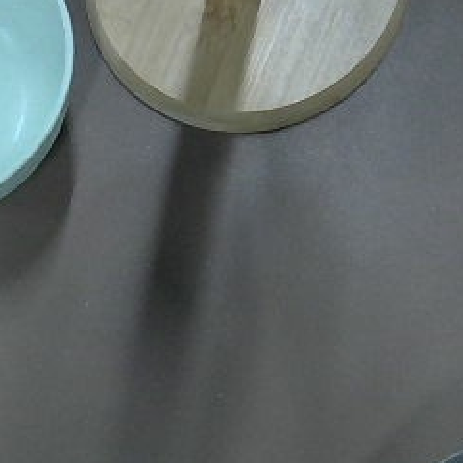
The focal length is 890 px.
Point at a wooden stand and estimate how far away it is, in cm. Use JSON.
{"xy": [239, 14], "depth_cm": 40.6}
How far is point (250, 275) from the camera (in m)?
0.40
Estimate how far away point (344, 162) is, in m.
0.40
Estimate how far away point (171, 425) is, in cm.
39.2
